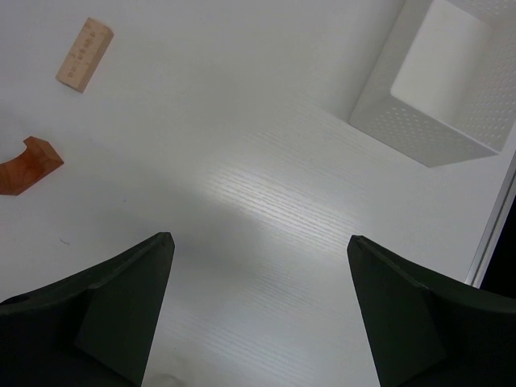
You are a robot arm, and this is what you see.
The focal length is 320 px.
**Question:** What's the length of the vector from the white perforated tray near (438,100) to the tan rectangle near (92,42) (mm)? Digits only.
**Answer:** 402

